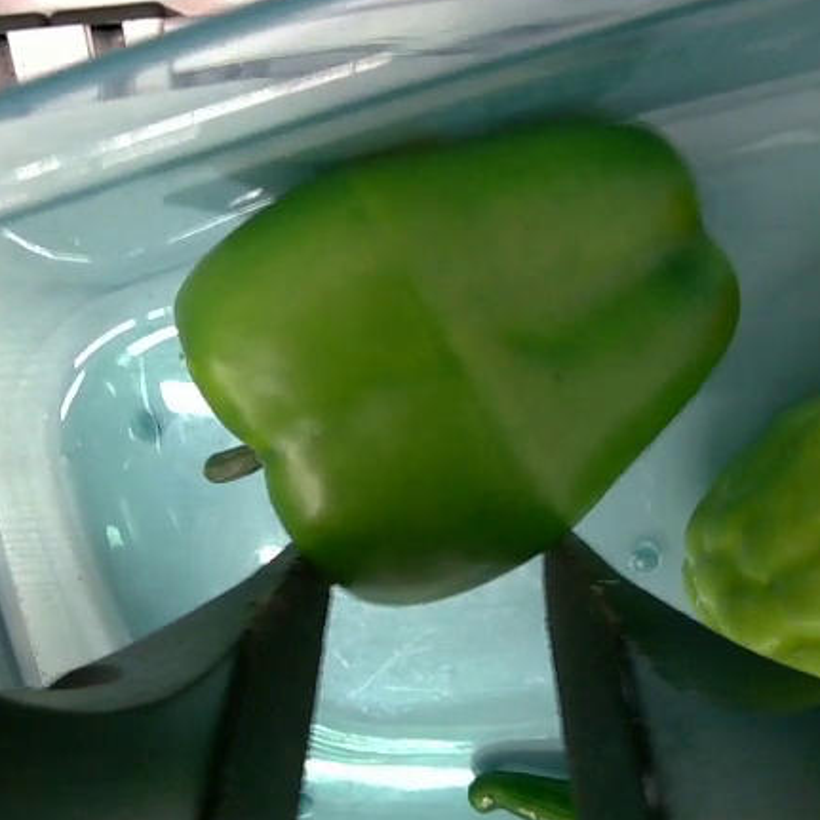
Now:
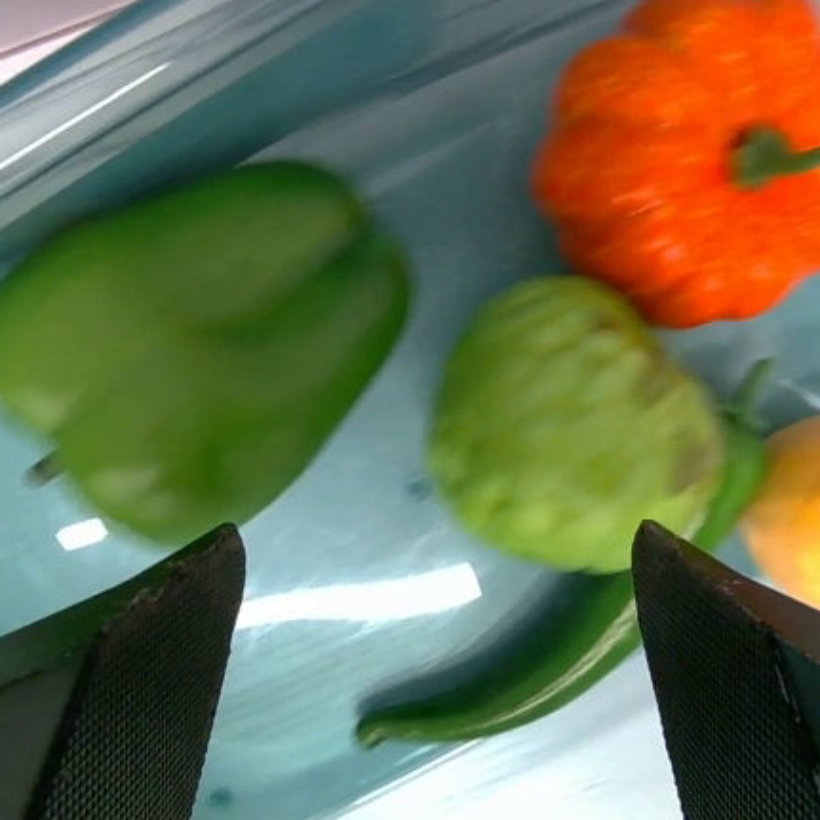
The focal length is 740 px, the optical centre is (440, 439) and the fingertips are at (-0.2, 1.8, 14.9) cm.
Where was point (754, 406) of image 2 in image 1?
out of view
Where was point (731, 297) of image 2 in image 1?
out of view
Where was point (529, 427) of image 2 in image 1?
out of view
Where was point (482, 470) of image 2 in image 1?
[807, 590]
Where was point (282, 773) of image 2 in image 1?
[374, 795]
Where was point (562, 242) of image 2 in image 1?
out of view
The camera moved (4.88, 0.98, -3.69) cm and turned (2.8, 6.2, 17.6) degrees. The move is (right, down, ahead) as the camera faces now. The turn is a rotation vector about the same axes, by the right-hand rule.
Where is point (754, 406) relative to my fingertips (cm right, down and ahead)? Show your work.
In image 1: out of view, so can't triangulate
Estimated depth ≈ 23.3 cm
Right of the camera = (x - centre x) * depth / focal length = (754 - 440) * 23.3 / 740 = 9.9 cm
Down from the camera = (y - centre y) * depth / focal length = (406 - 439) * 23.3 / 740 = -1.0 cm
Offset = (right, down, depth) - fingertips = (9.9, -1.0, 23.3) - (-0.2, 1.8, 14.9) = (10.1, -2.8, 8.4) cm
Between the fingers? no
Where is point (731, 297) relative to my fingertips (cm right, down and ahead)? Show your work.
In image 1: out of view, so can't triangulate
Estimated depth ≈ 18.2 cm
Right of the camera = (x - centre x) * depth / focal length = (731 - 440) * 18.2 / 740 = 7.2 cm
Down from the camera = (y - centre y) * depth / focal length = (297 - 439) * 18.2 / 740 = -3.5 cm
Offset = (right, down, depth) - fingertips = (7.2, -3.5, 18.2) - (-0.2, 1.8, 14.9) = (7.4, -5.3, 3.3) cm
Between the fingers? no
